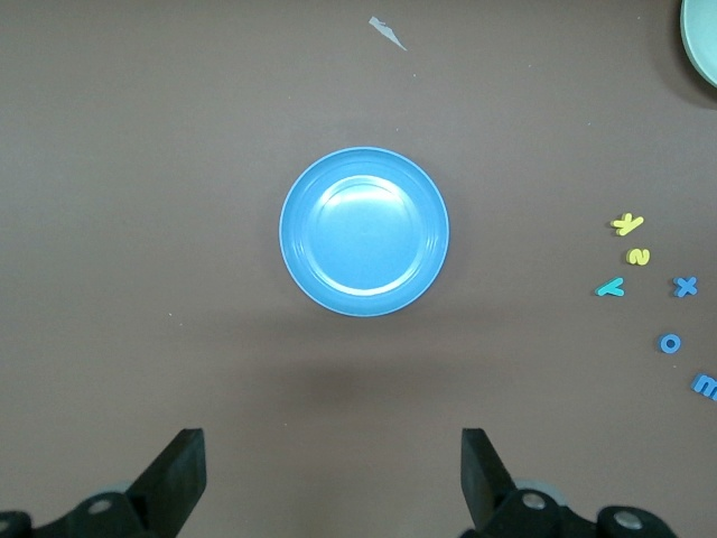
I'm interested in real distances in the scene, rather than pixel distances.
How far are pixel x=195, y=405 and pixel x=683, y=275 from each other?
The distance is about 64.1 cm.
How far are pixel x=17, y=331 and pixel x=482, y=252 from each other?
The distance is about 59.0 cm.
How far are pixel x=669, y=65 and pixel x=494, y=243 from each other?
The distance is about 29.1 cm.
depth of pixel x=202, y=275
Roughly 53.5 cm from the viewpoint.
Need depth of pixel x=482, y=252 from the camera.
Roughly 53.5 cm.
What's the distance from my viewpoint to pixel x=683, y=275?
Maybe 54.0 cm.
